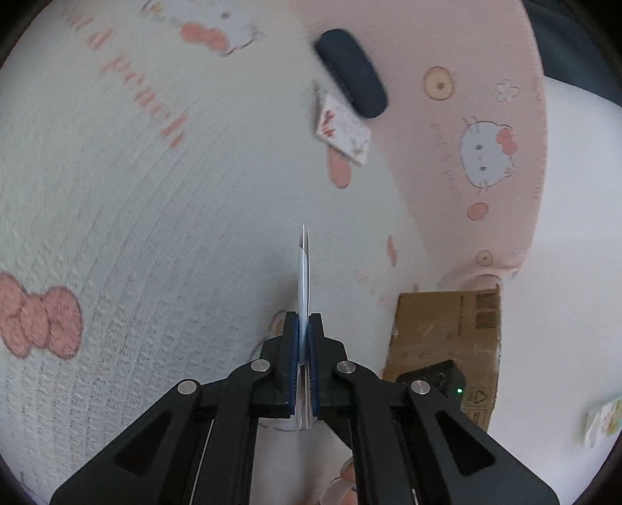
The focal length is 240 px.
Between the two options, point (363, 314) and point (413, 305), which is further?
point (413, 305)

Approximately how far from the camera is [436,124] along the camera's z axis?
0.342 m

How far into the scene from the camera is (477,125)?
0.319 meters

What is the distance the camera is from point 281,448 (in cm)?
16.0

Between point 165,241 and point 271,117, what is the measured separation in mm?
139

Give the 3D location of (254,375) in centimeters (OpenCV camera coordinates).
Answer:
(-1.7, 3.9, 7.2)

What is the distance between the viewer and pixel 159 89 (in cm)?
9.9

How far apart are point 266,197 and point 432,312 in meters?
0.341

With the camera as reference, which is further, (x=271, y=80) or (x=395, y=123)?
(x=395, y=123)

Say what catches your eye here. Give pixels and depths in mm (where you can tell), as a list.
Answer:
- dark blue case (352, 74): 258 mm
- brown cardboard box (447, 334): 323 mm
- black gadget (435, 379): 182 mm
- soft blanket (117, 202): 89 mm
- thin white card (304, 268)
- small flowered card (342, 130): 258 mm

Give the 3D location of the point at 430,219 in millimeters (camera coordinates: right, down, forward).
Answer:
(306, -96, 527)

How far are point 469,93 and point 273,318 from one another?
1.547 feet

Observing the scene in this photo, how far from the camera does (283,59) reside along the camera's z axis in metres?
0.191

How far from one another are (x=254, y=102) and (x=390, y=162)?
0.323 m

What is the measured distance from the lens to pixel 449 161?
401 millimetres

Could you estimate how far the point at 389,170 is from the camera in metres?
0.412

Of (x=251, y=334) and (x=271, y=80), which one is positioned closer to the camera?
(x=251, y=334)

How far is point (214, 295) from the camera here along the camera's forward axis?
0.134 m
